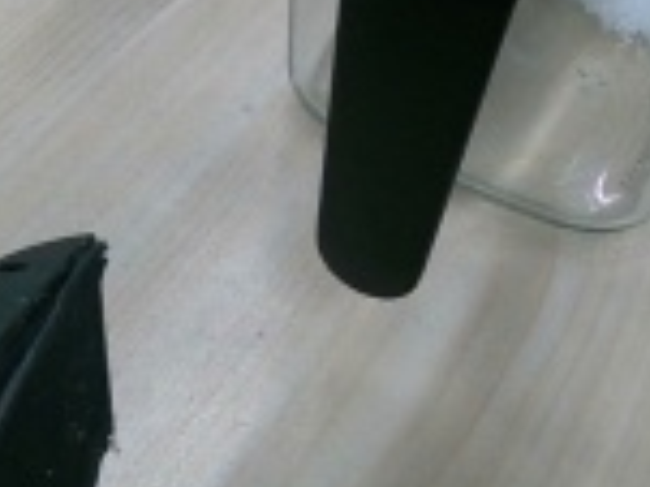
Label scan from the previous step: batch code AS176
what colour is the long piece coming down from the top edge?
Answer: black
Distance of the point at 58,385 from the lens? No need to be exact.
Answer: 84 mm
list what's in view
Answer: long rounded bar, clear glass-like container, some white stuff, dark angular piece, wood-grain surface
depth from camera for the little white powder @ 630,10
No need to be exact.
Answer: 123 mm
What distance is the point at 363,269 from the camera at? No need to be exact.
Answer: 130 mm
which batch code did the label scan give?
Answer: AS176
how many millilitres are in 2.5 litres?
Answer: There are 2500 millilitres in 2.5 litres.
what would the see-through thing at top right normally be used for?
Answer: It looks like a container, normally used for holding or storing things.
